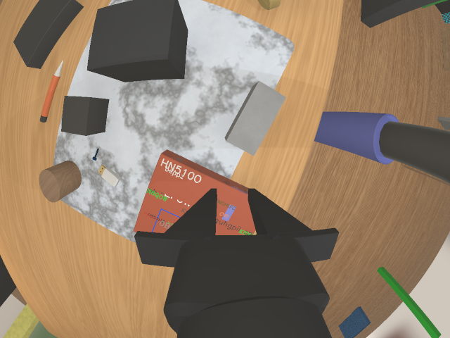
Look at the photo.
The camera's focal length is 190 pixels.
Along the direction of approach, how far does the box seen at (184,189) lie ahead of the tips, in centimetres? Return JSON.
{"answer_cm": 6.4}

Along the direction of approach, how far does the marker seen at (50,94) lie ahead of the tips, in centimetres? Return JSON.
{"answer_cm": 7.9}

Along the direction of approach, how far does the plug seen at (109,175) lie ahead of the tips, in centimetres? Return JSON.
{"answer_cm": 8.2}

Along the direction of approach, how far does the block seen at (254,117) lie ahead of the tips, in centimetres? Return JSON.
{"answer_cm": 5.9}

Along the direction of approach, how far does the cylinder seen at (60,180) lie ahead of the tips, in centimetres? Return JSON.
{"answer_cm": 3.9}

